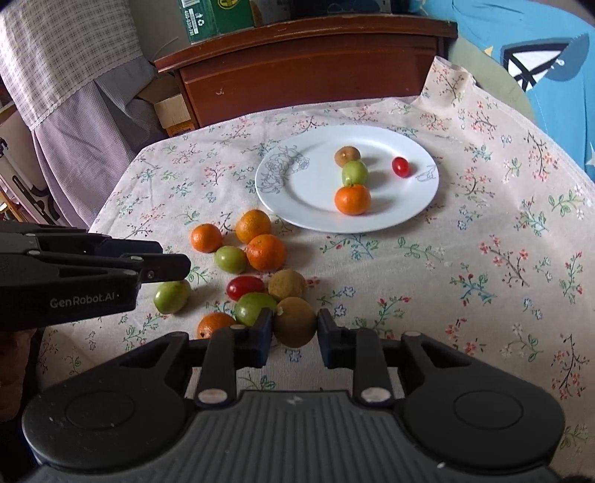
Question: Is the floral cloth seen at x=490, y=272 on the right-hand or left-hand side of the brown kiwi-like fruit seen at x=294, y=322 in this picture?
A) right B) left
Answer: A

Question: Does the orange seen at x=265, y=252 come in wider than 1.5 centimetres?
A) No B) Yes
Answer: B

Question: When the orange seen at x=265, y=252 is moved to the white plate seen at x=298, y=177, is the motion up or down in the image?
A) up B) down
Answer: A

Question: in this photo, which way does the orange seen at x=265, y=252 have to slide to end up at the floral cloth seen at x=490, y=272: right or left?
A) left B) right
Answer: B

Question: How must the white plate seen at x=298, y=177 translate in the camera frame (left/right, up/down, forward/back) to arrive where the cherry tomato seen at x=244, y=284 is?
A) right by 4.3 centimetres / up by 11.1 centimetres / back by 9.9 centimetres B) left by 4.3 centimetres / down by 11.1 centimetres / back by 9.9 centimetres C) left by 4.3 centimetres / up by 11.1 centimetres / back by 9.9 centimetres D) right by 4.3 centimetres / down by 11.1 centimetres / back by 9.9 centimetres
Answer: B

